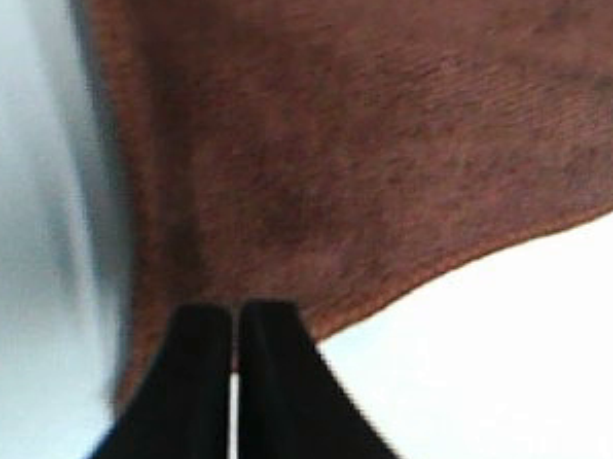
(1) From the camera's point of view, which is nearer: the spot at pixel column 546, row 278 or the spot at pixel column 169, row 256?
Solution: spot at pixel column 169, row 256
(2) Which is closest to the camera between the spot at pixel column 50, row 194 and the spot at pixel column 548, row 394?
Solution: spot at pixel column 50, row 194
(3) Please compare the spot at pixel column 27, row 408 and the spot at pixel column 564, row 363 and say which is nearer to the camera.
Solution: spot at pixel column 27, row 408
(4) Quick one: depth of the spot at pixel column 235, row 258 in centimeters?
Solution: 14.4
